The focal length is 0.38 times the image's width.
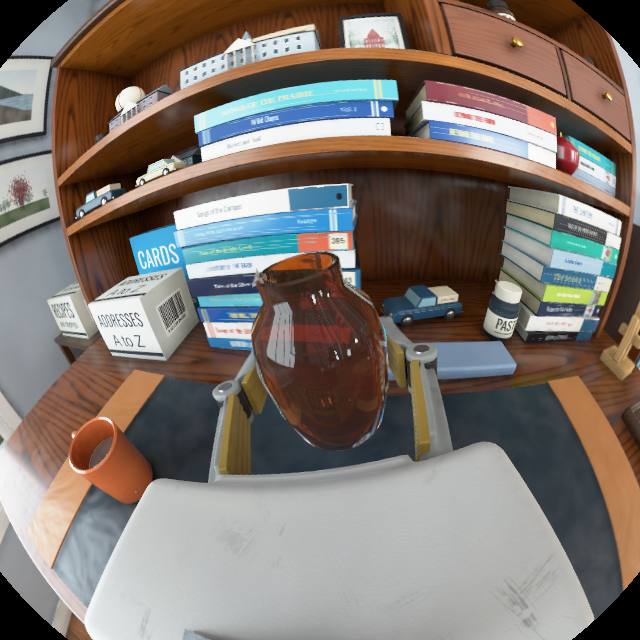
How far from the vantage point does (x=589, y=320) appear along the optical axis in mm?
264

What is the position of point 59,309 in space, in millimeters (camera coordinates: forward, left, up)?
(453, 811, 33)

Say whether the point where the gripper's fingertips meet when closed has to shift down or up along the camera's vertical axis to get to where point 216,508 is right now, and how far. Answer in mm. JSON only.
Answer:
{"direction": "down", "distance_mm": 18}

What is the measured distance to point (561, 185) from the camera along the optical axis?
0.189 metres

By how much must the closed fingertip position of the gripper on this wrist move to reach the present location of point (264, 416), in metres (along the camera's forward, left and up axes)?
(0.085, 0.065, -0.084)

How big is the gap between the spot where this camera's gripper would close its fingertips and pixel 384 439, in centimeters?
12.2

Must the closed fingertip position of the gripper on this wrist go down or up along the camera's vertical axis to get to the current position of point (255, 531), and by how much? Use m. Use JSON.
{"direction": "down", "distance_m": 0.018}

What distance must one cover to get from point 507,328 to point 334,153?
35.7cm

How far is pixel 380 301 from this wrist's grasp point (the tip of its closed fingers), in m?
0.336

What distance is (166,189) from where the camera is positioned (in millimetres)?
286

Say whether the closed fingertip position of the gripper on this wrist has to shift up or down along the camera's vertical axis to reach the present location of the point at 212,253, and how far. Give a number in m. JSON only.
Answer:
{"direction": "up", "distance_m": 0.110}

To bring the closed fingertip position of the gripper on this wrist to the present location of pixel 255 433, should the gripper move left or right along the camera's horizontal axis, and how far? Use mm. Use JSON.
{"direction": "left", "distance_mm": 71}

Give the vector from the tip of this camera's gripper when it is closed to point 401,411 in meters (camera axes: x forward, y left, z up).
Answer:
(0.075, -0.086, -0.076)

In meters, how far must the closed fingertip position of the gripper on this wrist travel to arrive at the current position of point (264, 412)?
0.138

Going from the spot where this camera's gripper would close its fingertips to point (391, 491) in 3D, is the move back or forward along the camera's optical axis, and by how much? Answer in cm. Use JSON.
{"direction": "back", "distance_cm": 13.2}

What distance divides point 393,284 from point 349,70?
1.460ft

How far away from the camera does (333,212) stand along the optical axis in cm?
24.7

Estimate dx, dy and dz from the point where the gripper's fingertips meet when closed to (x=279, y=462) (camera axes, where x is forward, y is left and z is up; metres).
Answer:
(0.034, 0.041, -0.112)

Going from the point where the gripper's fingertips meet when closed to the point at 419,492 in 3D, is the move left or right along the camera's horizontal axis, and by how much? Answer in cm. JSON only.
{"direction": "right", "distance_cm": 1.6}

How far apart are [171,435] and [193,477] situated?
6.7 cm
